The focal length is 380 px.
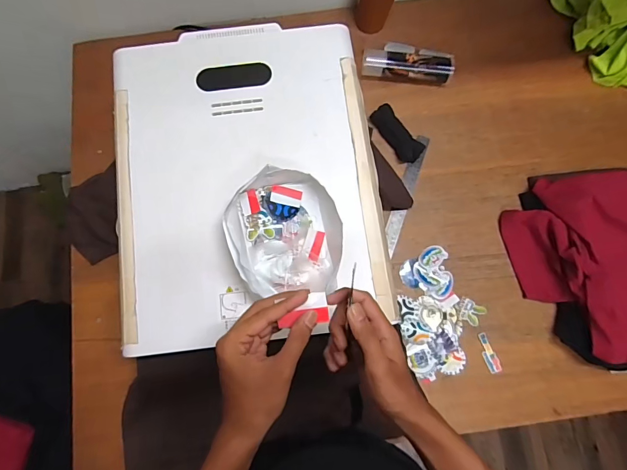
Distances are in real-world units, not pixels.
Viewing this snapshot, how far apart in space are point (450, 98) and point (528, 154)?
7.68 inches

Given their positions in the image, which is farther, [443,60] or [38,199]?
[38,199]

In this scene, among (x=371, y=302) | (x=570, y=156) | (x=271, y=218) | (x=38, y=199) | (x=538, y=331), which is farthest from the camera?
(x=38, y=199)

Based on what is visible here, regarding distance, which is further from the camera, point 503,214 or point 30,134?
point 30,134

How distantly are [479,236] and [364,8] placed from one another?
51.4 cm

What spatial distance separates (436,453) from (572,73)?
852 millimetres

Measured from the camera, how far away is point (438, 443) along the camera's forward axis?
380mm

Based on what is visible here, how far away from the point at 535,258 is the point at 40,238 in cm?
171.2

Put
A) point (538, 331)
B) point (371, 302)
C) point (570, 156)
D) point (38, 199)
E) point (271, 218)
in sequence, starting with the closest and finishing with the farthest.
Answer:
point (371, 302) → point (271, 218) → point (538, 331) → point (570, 156) → point (38, 199)

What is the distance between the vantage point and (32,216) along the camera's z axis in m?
1.511

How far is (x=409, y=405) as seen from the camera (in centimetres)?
37.2

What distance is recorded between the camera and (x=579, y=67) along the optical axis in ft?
2.816

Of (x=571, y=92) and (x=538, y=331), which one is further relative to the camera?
(x=571, y=92)

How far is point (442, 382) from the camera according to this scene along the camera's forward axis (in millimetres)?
699

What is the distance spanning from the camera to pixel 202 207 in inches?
22.54

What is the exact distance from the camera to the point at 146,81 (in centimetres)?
60.2

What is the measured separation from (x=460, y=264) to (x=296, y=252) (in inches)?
14.52

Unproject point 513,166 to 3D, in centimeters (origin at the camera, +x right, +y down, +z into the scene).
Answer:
(40.0, -13.8, 79.8)

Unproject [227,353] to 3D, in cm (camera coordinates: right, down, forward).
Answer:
(-8.2, 11.1, 35.3)

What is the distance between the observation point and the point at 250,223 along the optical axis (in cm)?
55.0

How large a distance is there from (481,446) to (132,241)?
143.4 centimetres

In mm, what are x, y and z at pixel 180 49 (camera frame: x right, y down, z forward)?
(-220, -306, 614)

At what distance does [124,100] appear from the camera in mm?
597
